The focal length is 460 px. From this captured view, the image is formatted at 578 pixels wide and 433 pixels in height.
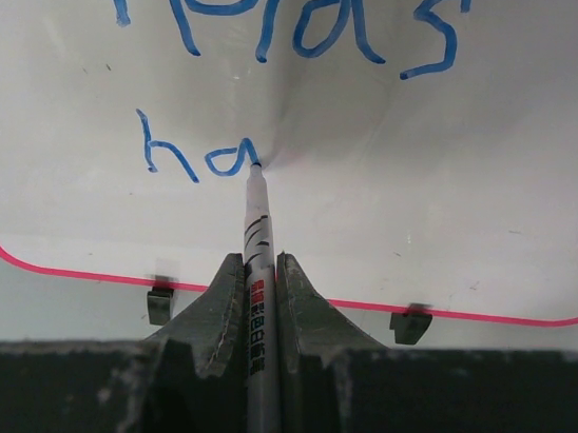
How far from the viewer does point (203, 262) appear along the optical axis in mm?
245

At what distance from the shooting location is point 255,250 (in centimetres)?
13.7

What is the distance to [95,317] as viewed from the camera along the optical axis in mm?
282

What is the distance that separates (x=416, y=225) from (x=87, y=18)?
0.158 metres

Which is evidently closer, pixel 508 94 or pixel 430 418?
pixel 430 418

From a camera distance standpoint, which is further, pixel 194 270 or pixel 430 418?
pixel 194 270

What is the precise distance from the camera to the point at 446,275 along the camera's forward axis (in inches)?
9.71

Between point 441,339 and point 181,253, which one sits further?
point 441,339

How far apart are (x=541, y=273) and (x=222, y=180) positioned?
0.173 meters

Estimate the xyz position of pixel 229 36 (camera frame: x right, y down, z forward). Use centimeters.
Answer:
(-1.9, -5.7, 14.0)

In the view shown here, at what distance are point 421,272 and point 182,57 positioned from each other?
16.6cm

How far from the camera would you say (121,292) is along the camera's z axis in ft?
0.919

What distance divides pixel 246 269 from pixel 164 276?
0.140 metres

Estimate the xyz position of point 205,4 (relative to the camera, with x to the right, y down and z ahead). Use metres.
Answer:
(-0.025, -0.063, 0.132)

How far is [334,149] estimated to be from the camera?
177 mm

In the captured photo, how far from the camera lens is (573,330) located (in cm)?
31.5

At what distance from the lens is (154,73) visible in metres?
0.151

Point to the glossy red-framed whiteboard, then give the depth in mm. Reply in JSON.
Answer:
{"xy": [501, 168], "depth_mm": 183}
